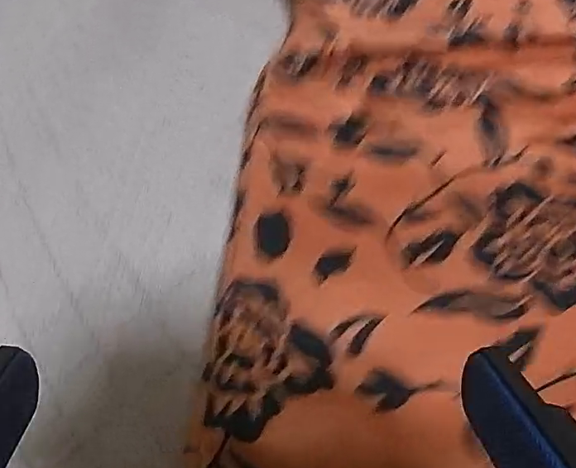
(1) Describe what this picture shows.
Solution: A blurry close view shows orange fabric with a dark floral pattern beside a plain pale grey surface, with two dark gripper tips at the lower edges.
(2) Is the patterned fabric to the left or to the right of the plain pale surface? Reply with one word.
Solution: Right
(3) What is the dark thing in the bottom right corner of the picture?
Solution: It looks like the tip of one of the gripper's fingers.
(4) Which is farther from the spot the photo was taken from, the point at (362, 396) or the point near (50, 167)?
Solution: point near (50, 167)
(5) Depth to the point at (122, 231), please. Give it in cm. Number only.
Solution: 26.9
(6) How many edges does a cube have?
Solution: Twelve edges
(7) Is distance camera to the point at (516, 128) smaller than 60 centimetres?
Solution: yes
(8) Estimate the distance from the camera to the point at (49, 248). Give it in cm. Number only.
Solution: 27.2
